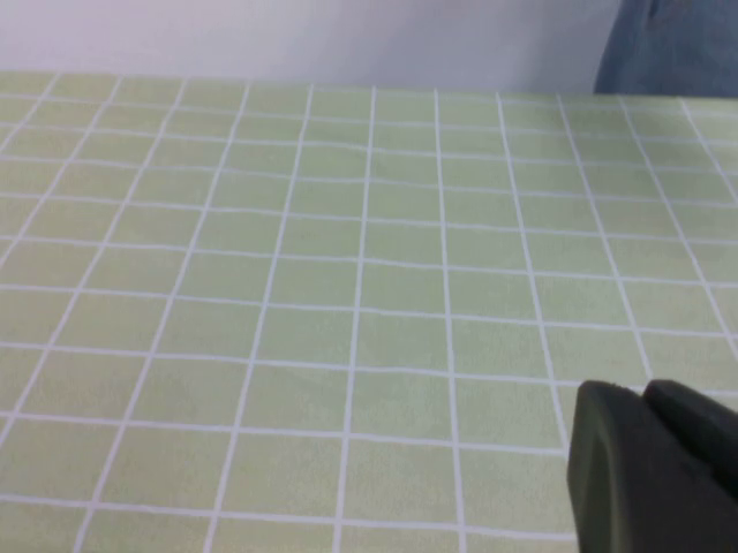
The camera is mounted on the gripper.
<question>Which is more close to camera, pixel (80,296) or pixel (219,90)? Reply in plain English.</question>
<answer>In this photo, of pixel (80,296) and pixel (219,90), the one closer to the camera is pixel (80,296).</answer>
<question>Which is more close to camera, pixel (629,83) or pixel (113,295)? Reply in plain English.</question>
<answer>In this photo, of pixel (629,83) and pixel (113,295), the one closer to the camera is pixel (113,295).</answer>
<question>Which is more close to camera, pixel (105,160) or pixel (731,292)? Reply in plain English.</question>
<answer>In this photo, of pixel (105,160) and pixel (731,292), the one closer to the camera is pixel (731,292).</answer>
<question>i need the depth for pixel (678,334)
Use centimeters. Round it. Reply in plain English.</question>
<answer>Pixel (678,334) sits 35 centimetres from the camera.</answer>
<question>What's the 3D distance pixel (219,90) to pixel (113,295), in centimeters? Round it. Reply in plain English.</question>
<answer>The distance separating pixel (219,90) and pixel (113,295) is roughly 23 centimetres.</answer>
